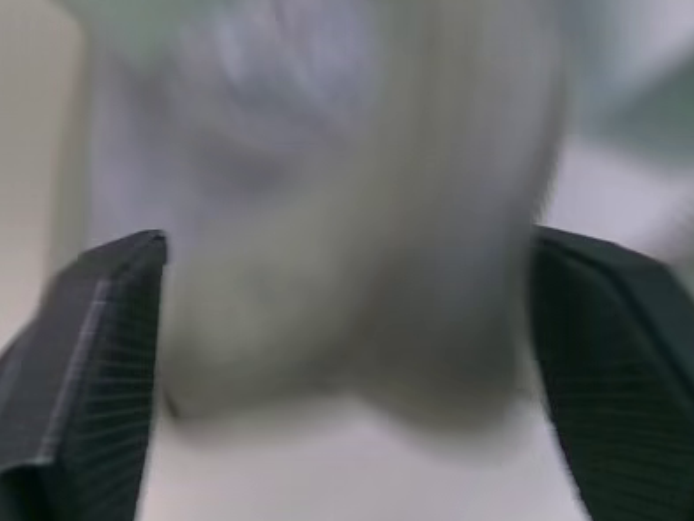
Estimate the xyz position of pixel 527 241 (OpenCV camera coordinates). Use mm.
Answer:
(23, -3, 91)

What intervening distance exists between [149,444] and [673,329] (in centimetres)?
5.9

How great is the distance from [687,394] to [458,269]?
0.031m

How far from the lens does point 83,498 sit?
0.061m

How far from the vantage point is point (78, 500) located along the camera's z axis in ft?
0.198

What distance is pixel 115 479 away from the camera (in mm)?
70

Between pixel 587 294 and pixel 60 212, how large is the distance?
0.131m

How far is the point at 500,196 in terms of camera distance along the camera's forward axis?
0.091 meters

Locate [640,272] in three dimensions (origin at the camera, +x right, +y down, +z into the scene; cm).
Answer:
(3.1, 0.1, 7.9)

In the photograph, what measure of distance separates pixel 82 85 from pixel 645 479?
0.518ft

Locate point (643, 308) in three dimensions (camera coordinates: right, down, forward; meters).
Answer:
(0.030, 0.005, 0.074)

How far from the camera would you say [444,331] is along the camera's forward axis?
3.61 inches

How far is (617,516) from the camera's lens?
0.078 meters

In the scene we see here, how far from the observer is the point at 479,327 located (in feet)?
0.301

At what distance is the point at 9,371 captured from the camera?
0.208 ft

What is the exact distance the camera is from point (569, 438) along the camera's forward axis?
0.088m
